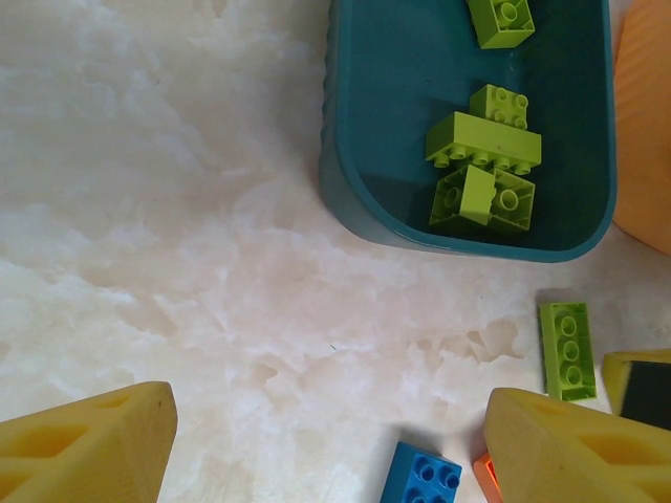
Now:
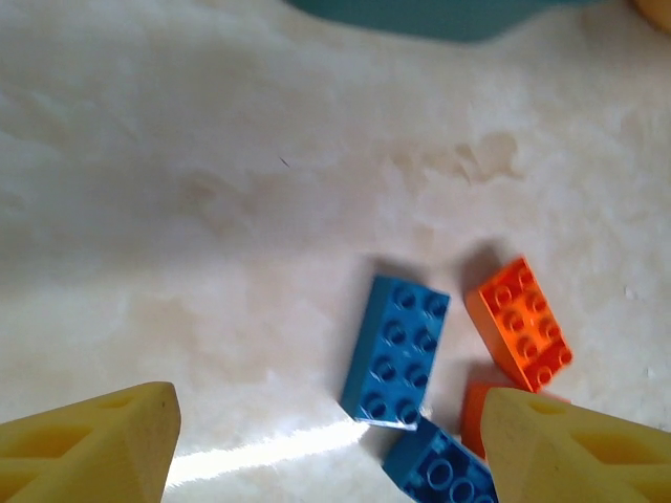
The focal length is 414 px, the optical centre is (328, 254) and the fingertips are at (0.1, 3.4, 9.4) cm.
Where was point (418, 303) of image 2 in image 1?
[436, 475]
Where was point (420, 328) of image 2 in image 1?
[437, 497]
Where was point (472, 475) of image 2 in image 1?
out of view
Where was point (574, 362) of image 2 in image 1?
out of view
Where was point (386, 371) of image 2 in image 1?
out of view
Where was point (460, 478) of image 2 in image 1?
out of view
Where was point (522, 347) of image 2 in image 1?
out of view
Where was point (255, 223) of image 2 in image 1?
[306, 397]
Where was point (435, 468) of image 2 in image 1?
out of view
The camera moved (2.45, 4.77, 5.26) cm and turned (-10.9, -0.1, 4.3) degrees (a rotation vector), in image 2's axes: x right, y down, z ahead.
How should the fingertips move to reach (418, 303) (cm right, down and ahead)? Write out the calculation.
Match in image 1: (436, 475)
Lens distortion: small
Without the rotation = (436, 475) rotated by (10.9, 0.1, -4.3) degrees = (441, 374)
Disparity in y = 374 - 303 = 71 px
Pixels from centre = 374 - 254 = 120 px
Depth = (focal length × move down - pixels from centre × move ahead) / disparity = (414 × 4.77 - 120 × 5.26) / 71 = (1974.78 - 631.2) / 71 = 1343.58 / 71 = 18.9 cm
Right of the camera = (x - centre x) × depth / focal length = (418 - 328) × 18.9 / 414 = 4.1 cm
Down from the camera = (y - centre y) × depth / focal length = (303 - 254) × 18.9 / 414 = 2.2 cm
From the fingertips = (right, down, depth) - fingertips = (4.1, 2.2, 18.9) - (0.1, 3.4, 9.4) = (4.0, -1.2, 9.5) cm
Would the fingertips close on that exact spot? no
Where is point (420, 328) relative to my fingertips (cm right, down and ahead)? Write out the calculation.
Match in image 1: (437, 497)
Lens distortion: small
Without the rotation = (437, 497) rotated by (10.9, 0.1, -4.3) degrees = (442, 393)
Disparity in y = 393 - 328 = 65 px
Pixels from centre = 393 - 254 = 139 px
Depth = (focal length × move down - pixels from centre × move ahead) / disparity = (414 × 4.77 - 139 × 5.26) / 65 = (1974.78 - 731.14) / 65 = 1243.64 / 65 = 19.1 cm
Right of the camera = (x - centre x) × depth / focal length = (420 - 328) × 19.1 / 414 = 4.2 cm
Down from the camera = (y - centre y) × depth / focal length = (328 - 254) × 19.1 / 414 = 3.4 cm
From the fingertips = (right, down, depth) - fingertips = (4.2, 3.4, 19.1) - (0.1, 3.4, 9.4) = (4.1, 0.0, 9.7) cm
Would the fingertips close on that exact spot? no
